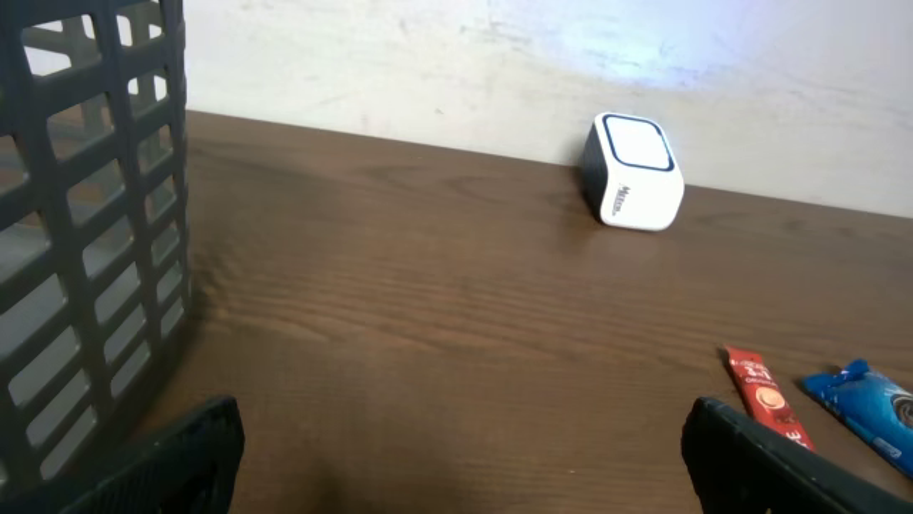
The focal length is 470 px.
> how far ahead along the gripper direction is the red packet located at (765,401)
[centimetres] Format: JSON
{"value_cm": 16.7}
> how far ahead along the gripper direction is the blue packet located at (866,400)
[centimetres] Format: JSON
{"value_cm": 16.8}
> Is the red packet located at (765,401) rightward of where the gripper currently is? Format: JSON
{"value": true}
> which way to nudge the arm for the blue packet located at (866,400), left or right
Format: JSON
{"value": "right"}
